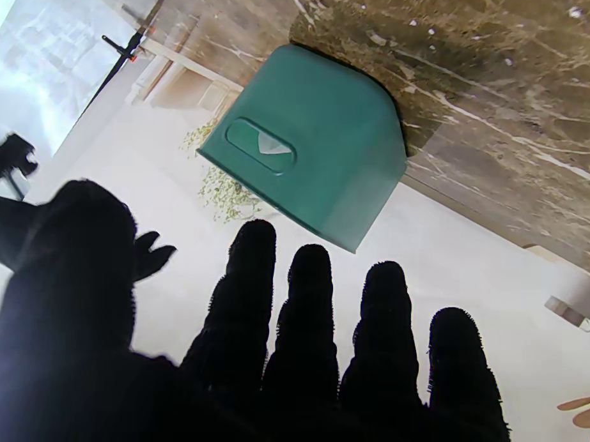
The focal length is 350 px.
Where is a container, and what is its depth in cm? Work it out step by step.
Location: (314, 141)
Edges: (272, 206), (362, 74)
Span in pixels = sqrt((362 - 272)^2 + (206 - 74)^2) = 160 px
True span: about 14.3 cm
Distance = focal length * true span / span in pixels = 350 * 14.3 / 160 = 31.3 cm
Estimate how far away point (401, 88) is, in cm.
29.9
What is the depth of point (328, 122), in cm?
30.8
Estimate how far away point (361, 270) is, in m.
0.638
